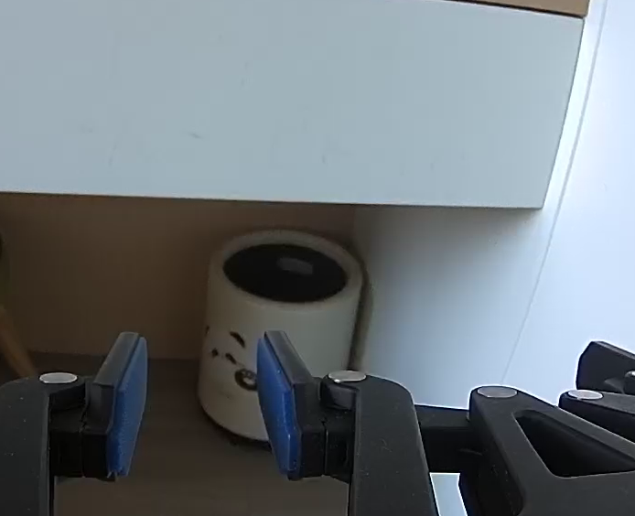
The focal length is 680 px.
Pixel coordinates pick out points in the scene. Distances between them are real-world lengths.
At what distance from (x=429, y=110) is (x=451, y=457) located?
401mm

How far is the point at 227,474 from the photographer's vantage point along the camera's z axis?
39.74 inches

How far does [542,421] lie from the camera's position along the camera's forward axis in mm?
92

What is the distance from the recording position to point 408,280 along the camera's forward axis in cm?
85.1

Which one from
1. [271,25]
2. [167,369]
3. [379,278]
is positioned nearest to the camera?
[271,25]

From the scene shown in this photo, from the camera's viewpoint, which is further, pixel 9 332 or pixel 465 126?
pixel 9 332

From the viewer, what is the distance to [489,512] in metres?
0.084

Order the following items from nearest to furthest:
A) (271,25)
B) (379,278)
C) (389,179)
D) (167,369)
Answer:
(271,25), (389,179), (379,278), (167,369)

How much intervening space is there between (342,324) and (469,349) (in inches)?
13.33

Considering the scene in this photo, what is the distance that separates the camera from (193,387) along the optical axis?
1156 mm

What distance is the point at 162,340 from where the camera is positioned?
3.897ft

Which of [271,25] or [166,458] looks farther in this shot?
[166,458]

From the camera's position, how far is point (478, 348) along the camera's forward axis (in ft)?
2.108

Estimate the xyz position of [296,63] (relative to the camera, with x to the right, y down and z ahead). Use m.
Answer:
(-0.012, -0.127, 0.437)

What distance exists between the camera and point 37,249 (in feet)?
3.467

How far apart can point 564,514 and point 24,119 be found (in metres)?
0.440

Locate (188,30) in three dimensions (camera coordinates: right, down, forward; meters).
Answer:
(-0.080, -0.144, 0.414)

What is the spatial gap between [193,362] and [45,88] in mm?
842

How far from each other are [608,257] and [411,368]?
407mm

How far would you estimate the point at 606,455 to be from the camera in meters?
0.084

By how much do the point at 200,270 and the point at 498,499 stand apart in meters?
1.066

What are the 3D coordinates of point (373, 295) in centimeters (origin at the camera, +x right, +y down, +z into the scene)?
(8.3, 5.6, 100.4)

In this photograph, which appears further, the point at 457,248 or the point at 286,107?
the point at 457,248
